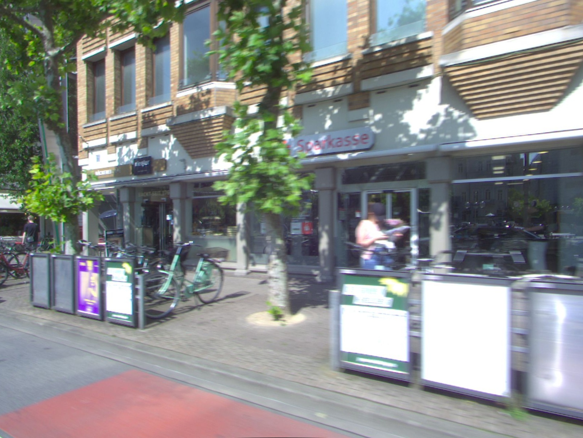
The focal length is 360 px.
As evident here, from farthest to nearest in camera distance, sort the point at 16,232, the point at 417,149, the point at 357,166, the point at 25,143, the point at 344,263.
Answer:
the point at 16,232 → the point at 25,143 → the point at 344,263 → the point at 357,166 → the point at 417,149

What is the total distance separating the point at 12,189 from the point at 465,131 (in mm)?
23263

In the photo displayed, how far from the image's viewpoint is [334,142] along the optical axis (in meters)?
8.23

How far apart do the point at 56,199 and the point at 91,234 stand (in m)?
6.15

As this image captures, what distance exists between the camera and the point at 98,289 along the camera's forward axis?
543 cm

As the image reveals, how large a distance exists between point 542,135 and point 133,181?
1085 centimetres

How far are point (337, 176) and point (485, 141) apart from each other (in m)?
3.11

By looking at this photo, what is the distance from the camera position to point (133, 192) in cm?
1220

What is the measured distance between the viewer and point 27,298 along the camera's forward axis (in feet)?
23.8

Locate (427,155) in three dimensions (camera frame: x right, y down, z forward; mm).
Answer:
(2765, -1235, 7415)

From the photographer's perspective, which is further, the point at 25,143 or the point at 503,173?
the point at 25,143

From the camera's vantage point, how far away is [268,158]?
490cm

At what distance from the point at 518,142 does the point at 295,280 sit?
5.33m

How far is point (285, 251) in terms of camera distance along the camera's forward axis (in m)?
5.50

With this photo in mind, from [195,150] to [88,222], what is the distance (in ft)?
20.1

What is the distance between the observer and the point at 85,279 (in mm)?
5670

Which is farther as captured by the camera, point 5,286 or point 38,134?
point 38,134

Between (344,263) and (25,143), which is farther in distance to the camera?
(25,143)

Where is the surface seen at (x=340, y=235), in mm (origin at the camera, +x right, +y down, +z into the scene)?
(1218, 402, 9065)

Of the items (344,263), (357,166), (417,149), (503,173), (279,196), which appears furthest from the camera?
(503,173)

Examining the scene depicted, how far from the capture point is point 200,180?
1070cm

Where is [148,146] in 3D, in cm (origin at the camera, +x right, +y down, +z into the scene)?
(-474, -228, 1169)

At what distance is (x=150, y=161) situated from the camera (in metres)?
11.6
